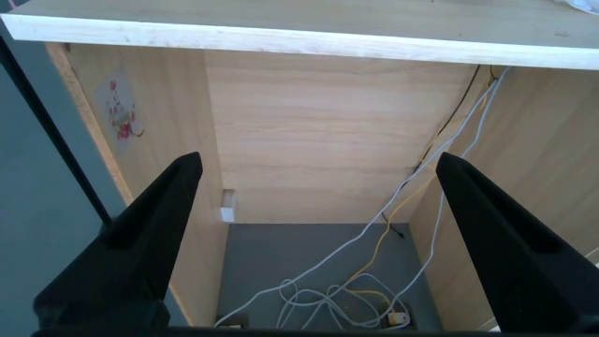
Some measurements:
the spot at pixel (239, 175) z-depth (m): 1.052
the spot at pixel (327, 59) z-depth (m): 0.769
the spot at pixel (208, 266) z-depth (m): 0.932
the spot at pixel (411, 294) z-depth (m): 1.150
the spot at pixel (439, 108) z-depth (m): 0.900
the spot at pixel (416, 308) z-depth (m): 1.121
